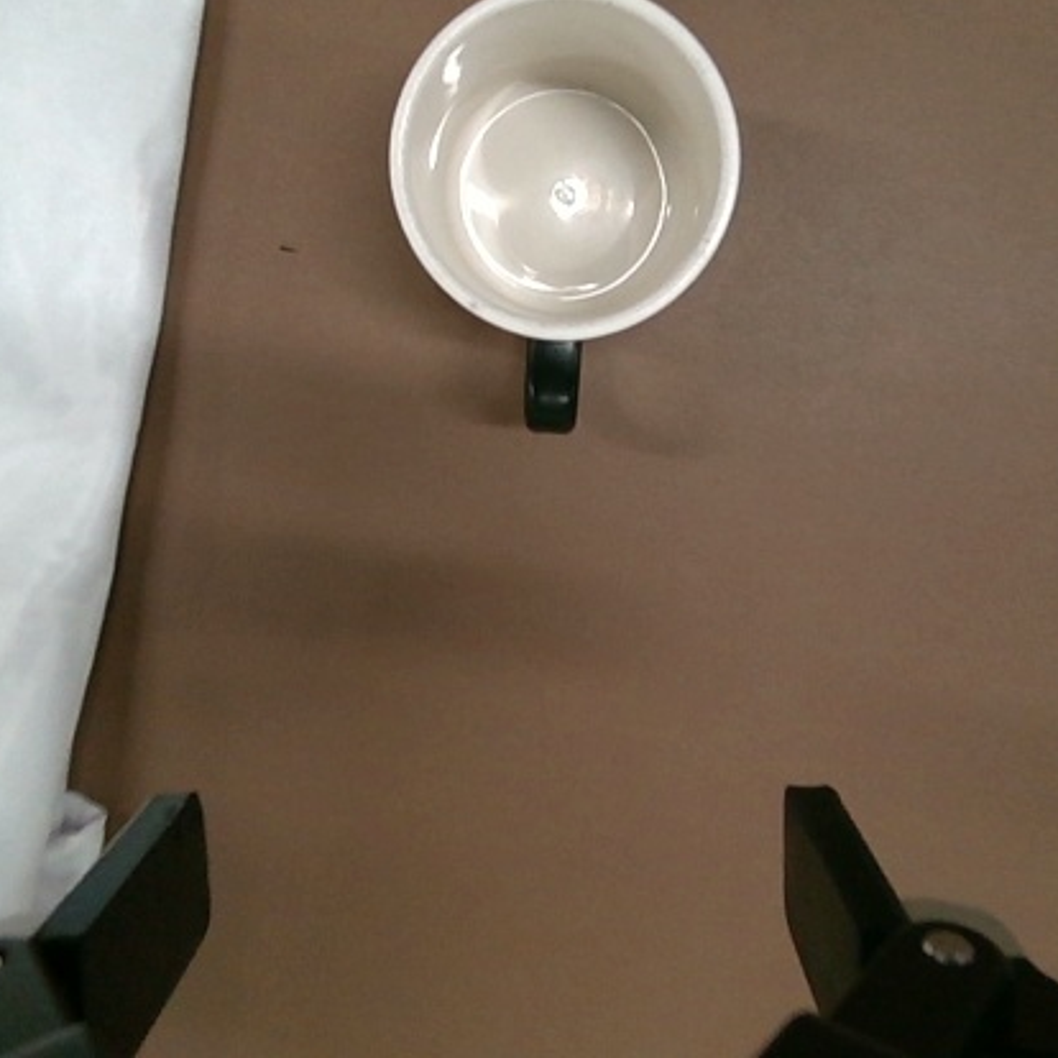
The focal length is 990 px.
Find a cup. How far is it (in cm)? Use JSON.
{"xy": [563, 136], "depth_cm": 33.8}
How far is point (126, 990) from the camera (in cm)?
12.2
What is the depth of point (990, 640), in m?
0.361
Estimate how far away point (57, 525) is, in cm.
36.3
